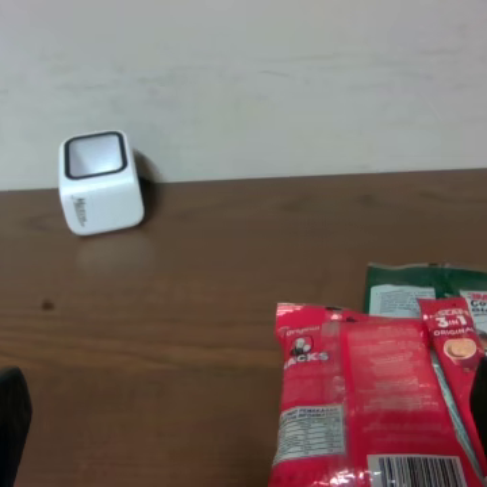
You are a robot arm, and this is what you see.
- From the fingertips, how far forward (along the gripper axis) is the red snack packet seen at (449,322)? (in millimetres) Reply in plain English.
- The forward distance from the fingertips along the gripper's pointing direction to the red snack packet seen at (449,322) is 162 mm.
- Would you need to slide right to line up with the red snack packet seen at (449,322)? True or false?
- true
- How much left-right adjustment before the fingers are lined up with the white barcode scanner? (in millimetres) Reply in plain English.
- The lateral move that lines the hand up with the white barcode scanner is 158 mm left.
- How much reach is still needed along the approach axis to get level with the white barcode scanner? (in millimetres) Reply in plain English.
- The fingertips would draw level with the white barcode scanner after a forward move of 390 mm.
